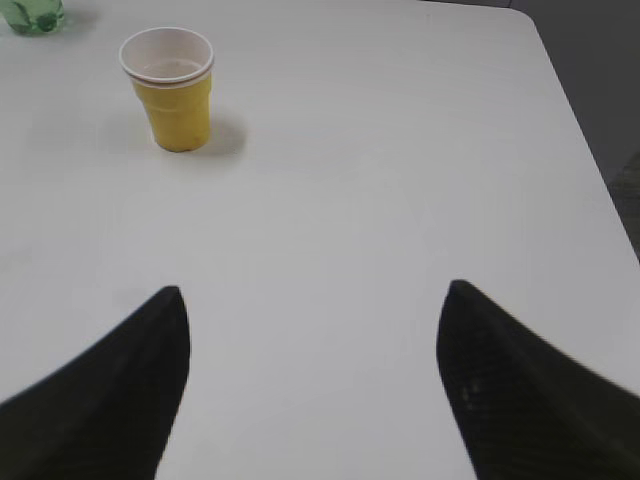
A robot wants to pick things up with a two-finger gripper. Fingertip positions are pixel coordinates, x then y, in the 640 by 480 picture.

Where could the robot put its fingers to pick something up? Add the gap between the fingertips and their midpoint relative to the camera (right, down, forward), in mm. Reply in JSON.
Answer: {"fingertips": [[115, 92], [228, 78]], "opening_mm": 90, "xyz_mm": [-121, -112, 403]}

